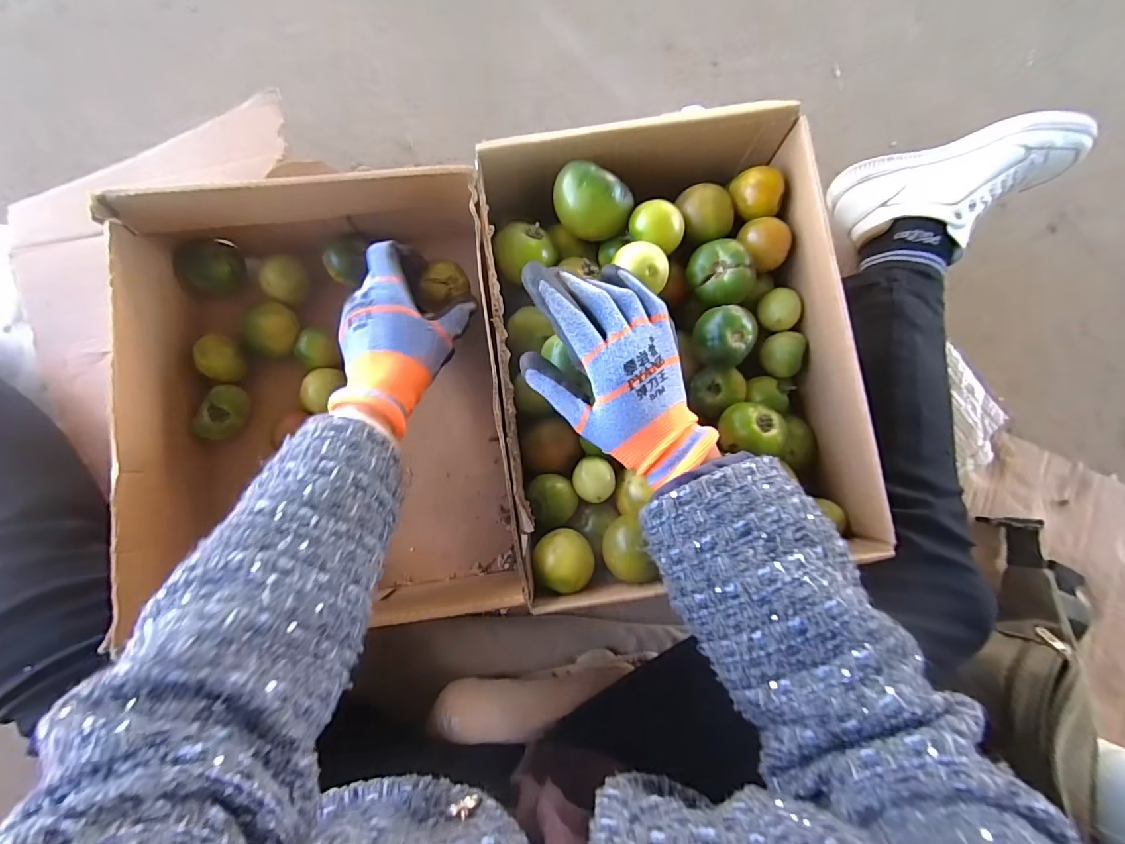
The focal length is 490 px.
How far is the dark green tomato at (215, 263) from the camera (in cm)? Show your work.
Endpoints: (173, 267), (247, 267)
Actual size ≈ 6.5 cm
Size in pixels = 247 - 173 = 74 px
Depth = focal length × actual size / size in pixels = 490 × 6.5 / 74 = 43.0 cm
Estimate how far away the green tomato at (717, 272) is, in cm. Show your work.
Endpoints: (685, 272), (756, 272)
Actual size ≈ 5.9 cm
Size in pixels = 756 - 685 = 71 px
Depth = focal length × actual size / size in pixels = 490 × 5.9 / 71 = 40.7 cm
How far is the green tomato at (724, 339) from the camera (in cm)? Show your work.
Endpoints: (691, 334), (758, 334)
Actual size ≈ 5.4 cm
Size in pixels = 758 - 691 = 67 px
Depth = focal length × actual size / size in pixels = 490 × 5.4 / 67 = 39.5 cm
